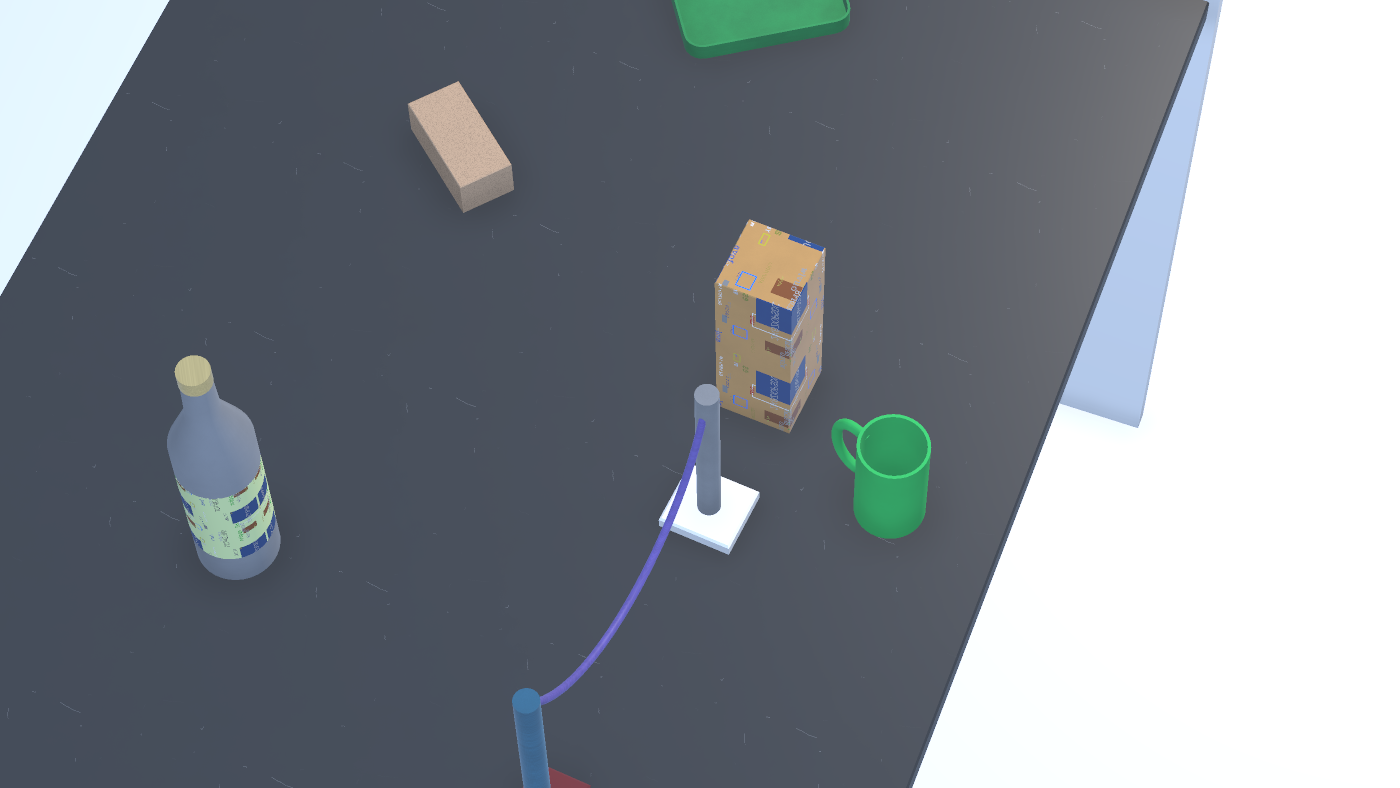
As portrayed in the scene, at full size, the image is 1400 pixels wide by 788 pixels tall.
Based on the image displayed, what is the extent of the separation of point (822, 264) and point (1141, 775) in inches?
43.05

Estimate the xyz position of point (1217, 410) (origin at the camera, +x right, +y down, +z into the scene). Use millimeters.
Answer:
(620, 20, 4164)

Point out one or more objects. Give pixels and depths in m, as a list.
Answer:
- box (769,325): 3.046 m
- bottle (221,478): 2.964 m

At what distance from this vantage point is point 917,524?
3134 millimetres

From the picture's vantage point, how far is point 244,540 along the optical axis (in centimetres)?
306.4

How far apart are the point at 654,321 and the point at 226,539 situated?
1.533ft

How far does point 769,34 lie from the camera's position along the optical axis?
3400mm

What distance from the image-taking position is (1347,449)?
4.13 metres

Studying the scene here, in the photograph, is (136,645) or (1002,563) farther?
(1002,563)

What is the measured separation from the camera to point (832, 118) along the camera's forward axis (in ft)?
11.06

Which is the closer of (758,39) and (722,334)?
(722,334)

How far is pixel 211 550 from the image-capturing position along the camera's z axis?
3.08m

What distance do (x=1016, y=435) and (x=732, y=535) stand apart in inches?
11.18

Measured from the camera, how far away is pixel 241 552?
3.08m

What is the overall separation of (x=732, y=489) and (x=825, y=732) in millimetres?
249

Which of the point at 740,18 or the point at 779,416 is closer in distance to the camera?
the point at 779,416

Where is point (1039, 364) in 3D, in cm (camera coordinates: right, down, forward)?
(31.5, -2.7, 322.6)

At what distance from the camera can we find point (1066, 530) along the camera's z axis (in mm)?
4083
